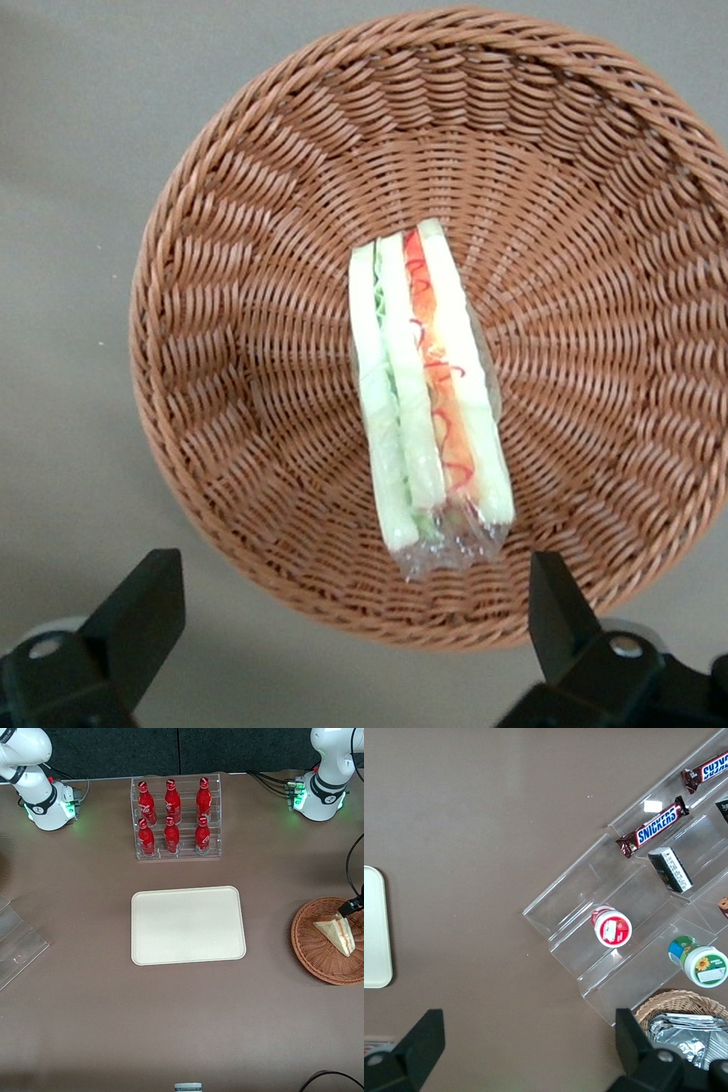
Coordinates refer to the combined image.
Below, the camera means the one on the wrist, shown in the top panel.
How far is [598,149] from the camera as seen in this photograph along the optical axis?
0.879 feet

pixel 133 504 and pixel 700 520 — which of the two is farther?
pixel 133 504

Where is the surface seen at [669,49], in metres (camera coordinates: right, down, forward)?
(0.152, -0.157, 0.284)

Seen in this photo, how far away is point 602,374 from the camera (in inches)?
11.58

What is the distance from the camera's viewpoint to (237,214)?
0.955 ft

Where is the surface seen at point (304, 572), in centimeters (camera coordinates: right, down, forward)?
(-3.0, 10.6, 29.9)

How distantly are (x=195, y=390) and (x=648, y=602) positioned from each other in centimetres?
27.9

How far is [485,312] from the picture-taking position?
294mm

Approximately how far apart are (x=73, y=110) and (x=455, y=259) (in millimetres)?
216

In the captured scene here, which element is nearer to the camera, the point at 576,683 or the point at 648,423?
the point at 576,683

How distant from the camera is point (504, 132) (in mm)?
292

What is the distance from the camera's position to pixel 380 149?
0.295 meters

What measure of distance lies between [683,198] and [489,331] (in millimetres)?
106

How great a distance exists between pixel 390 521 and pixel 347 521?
0.126 m

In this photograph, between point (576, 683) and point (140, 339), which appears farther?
point (140, 339)

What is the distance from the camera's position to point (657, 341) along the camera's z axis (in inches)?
11.52

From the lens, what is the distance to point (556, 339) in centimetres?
29.3
